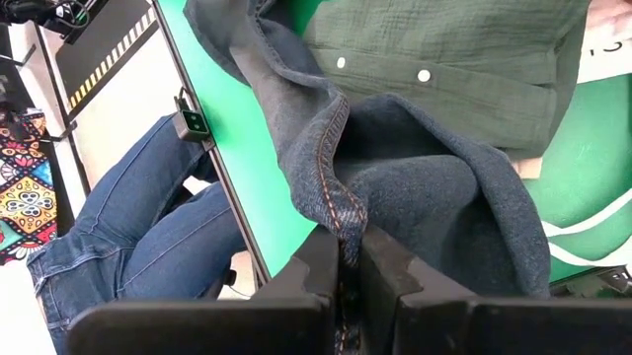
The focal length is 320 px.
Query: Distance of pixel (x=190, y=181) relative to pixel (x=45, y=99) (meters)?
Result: 2.358
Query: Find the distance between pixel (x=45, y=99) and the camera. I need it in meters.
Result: 2.397
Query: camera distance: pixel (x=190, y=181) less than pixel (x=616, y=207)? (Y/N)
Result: N
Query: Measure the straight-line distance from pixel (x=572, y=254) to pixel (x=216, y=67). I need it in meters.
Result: 0.576
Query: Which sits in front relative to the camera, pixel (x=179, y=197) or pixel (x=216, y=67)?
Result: pixel (x=216, y=67)
